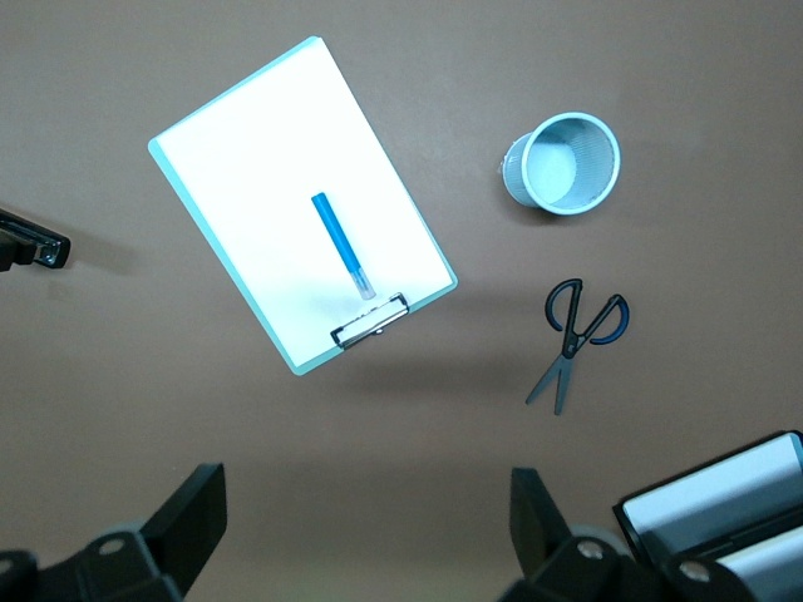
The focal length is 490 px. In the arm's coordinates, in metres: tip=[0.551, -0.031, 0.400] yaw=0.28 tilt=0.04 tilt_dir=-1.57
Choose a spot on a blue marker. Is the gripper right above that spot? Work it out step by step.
Blue marker: pixel (321, 203)
Spot straight below the gripper: (395, 302)
Offset right in the image ≈ -0.077 m
Offset up in the image ≈ 0.111 m
Image right, in the arm's axes = (cos(yaw), sin(yaw)) = (cos(0.28), sin(0.28)) = (0.961, 0.276)
Image up, in the arm's axes = (-sin(yaw), cos(yaw)) = (-0.276, 0.961)
Move = offset right × image right + offset up × image up = -0.077 × (0.961, 0.276) + 0.111 × (-0.276, 0.961) = (-0.105, 0.085) m
Target = tip + move = (0.551, -0.031) + (-0.105, 0.085) = (0.446, 0.054) m
Length of the move = √((-0.105)² + 0.085²) = 0.135 m
Lined up (within 0.02 m)? 0.135 ≥ 0.02, so no
